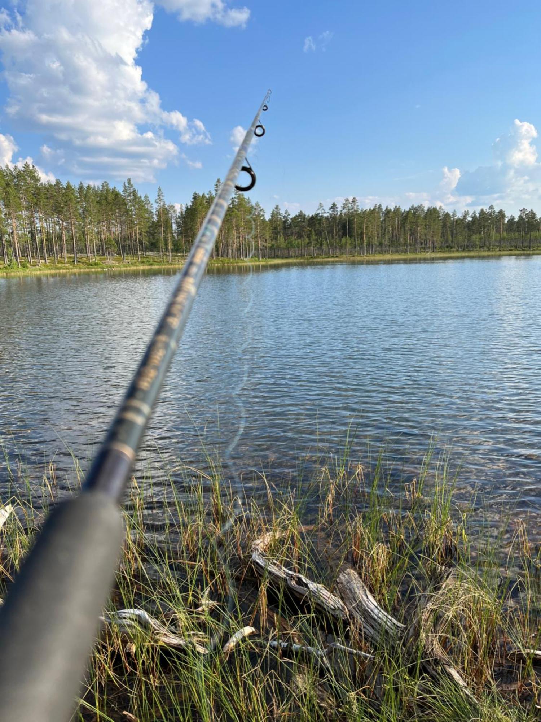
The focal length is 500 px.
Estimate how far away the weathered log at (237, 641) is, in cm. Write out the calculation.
Endpoints: (222, 652), (253, 627)
True size ~ 39.9 cm
Size in pixels = sqrt((253 - 222)**2 + (652 - 627)**2) = 40 px
Depth = focal length * true size / size in pixels = 500 * 39.9 / 40 = 498.8 cm
